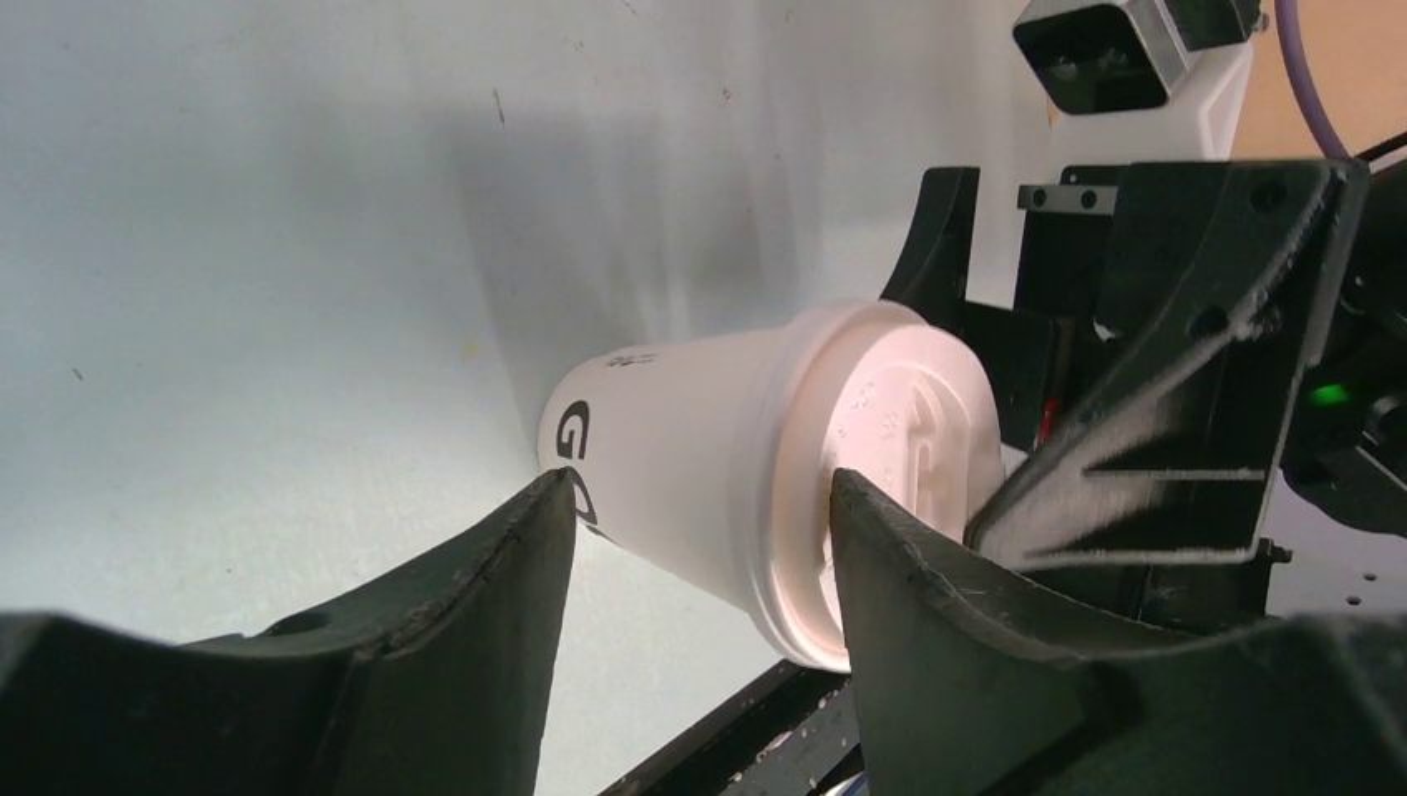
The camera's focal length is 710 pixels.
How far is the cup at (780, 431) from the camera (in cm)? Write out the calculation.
Real span ≈ 7.9 cm
Opposite edges: (683, 579), (867, 301)
Apparent span = √((867 − 683)² + (579 − 301)²) = 333 px
Depth = focal length × real span ÷ apparent span = 710 × 7.9 ÷ 333 = 16.8 cm
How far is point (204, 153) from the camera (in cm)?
16.3
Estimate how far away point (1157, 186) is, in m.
0.205
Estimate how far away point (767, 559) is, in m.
0.146
